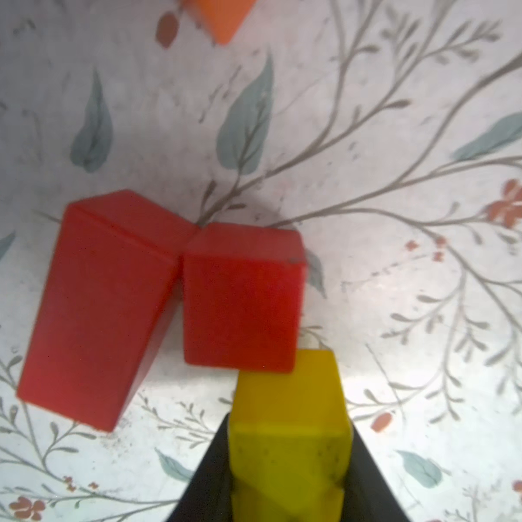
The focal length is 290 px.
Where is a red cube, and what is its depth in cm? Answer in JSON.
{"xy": [112, 292], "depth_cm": 7.0}
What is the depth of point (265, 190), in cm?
9.0
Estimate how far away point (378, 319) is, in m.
0.105
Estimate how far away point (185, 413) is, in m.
0.115
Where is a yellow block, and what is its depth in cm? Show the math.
Pixel: (289, 417)
Endpoints: (228, 435), (352, 435)
Size in the image = 352 - 228 = 124 px
Real size ≈ 3.0 cm
Depth = focal length * real size / size in the image = 290 * 3.0 / 124 = 7.0 cm
